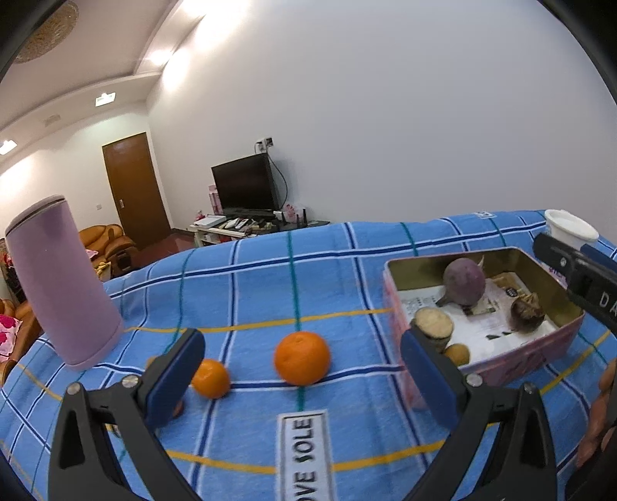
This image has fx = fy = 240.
Question: Which way, closer to the camera or farther from it, must the small round fruit at 303,353 be carried to arrive at the blue checked cloth at 247,293? Answer in JSON.
Answer: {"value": "farther"}

Question: Does the small round fruit at 303,353 measure under 2.4cm across? Answer in JSON.
Answer: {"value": false}

